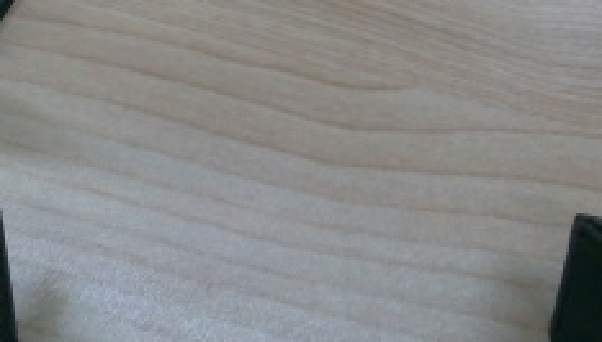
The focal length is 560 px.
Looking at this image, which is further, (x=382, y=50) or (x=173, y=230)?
(x=382, y=50)

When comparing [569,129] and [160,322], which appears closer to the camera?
[160,322]

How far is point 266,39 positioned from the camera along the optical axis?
12.4cm

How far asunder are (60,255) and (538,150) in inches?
3.73

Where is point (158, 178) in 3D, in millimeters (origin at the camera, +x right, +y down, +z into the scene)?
(-28, 1, 106)

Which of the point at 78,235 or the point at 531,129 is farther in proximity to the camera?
the point at 531,129

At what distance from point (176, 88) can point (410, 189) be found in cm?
5.1

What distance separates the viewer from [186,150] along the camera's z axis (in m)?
0.109

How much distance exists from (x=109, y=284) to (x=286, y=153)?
0.138 feet

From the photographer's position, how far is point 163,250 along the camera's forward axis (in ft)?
0.326

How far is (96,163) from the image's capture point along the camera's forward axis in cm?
10.6

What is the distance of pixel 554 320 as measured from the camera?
3.69 inches

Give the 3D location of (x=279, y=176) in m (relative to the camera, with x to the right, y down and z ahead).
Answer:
(-0.005, 0.001, 0.109)

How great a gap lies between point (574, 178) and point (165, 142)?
0.080 m

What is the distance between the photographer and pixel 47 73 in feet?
0.376

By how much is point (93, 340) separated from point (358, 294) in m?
0.047

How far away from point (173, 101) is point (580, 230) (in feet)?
0.248

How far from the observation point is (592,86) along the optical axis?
0.414 feet

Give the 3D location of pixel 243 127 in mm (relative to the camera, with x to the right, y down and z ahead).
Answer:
(-12, -9, 113)

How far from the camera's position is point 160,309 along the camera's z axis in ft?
0.310

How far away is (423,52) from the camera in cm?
12.6
